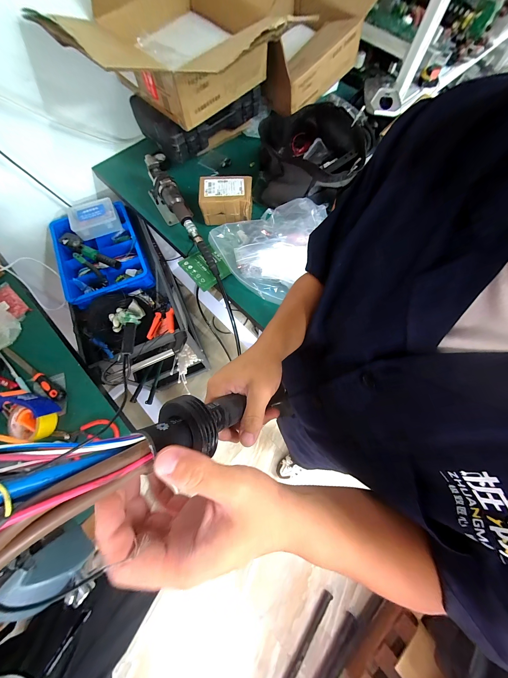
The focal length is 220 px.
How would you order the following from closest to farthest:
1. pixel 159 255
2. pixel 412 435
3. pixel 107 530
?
pixel 107 530
pixel 412 435
pixel 159 255

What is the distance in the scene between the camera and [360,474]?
0.261m

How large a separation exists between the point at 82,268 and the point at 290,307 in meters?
0.903

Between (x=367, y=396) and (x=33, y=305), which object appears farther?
(x=33, y=305)

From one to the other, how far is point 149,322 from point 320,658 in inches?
70.93

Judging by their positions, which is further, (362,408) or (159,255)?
(159,255)

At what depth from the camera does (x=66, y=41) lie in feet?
1.725

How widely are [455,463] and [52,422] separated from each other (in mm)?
784

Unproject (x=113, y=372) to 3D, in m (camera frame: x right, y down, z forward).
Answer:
(-0.484, 0.115, 0.776)

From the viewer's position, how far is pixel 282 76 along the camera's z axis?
0.837 m

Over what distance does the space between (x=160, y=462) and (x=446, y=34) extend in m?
2.241

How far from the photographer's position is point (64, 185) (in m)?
0.905

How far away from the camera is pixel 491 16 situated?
136.4 centimetres

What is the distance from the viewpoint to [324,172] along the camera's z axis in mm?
671

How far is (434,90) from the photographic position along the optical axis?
1278 mm

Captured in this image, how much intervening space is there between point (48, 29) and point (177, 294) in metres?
0.953

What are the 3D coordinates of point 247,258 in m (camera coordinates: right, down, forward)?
(-0.019, -0.240, 0.668)

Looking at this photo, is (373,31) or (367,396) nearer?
(367,396)

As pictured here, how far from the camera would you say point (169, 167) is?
870 mm

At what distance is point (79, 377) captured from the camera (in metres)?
0.640

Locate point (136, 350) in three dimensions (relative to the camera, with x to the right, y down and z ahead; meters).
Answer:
(-0.414, 0.041, 0.795)

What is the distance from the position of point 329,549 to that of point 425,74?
6.719ft

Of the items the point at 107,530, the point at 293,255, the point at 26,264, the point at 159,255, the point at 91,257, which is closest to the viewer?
the point at 107,530
